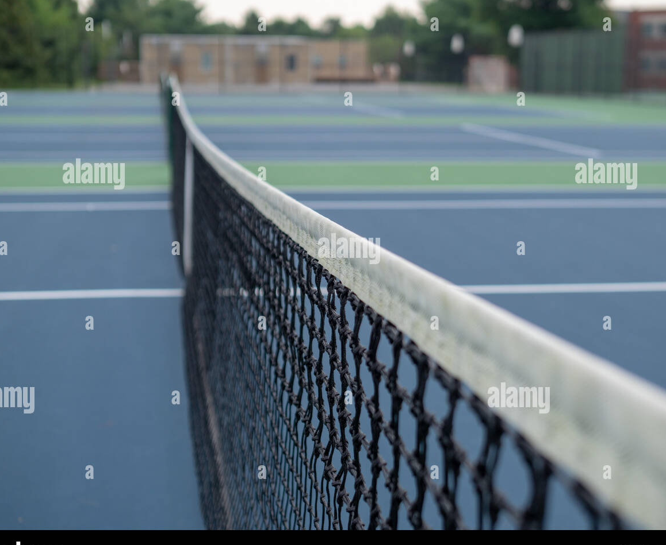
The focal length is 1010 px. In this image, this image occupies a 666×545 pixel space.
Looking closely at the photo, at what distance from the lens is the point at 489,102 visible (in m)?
39.6

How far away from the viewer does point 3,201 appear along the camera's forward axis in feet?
38.5

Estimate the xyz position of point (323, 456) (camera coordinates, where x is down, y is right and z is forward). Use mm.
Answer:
(418, -21, 2275)

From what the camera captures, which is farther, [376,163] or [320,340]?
[376,163]

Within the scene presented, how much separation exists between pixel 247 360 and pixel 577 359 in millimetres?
2526

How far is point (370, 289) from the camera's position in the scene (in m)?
1.93

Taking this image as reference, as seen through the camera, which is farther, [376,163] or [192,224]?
[376,163]

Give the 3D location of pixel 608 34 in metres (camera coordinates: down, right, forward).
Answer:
(-10.55, 12.16, 44.32)

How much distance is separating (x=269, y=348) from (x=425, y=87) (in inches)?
2395

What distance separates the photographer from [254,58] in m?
71.7

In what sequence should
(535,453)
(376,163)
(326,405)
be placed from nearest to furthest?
(535,453) < (326,405) < (376,163)

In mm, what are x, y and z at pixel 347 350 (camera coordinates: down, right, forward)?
(354, 66, 4557)

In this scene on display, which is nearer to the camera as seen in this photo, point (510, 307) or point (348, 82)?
point (510, 307)

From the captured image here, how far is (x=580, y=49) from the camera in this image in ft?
147

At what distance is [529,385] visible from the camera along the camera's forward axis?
42.8 inches

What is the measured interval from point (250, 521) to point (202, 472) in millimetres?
688

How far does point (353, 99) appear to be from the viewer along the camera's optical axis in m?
42.7

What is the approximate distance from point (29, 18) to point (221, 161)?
5265 cm

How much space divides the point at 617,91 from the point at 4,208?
38.4 m

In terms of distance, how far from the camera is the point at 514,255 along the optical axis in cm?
834

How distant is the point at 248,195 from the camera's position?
3.70 m

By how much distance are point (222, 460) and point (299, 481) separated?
1285mm

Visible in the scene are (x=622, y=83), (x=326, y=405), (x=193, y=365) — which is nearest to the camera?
(x=326, y=405)
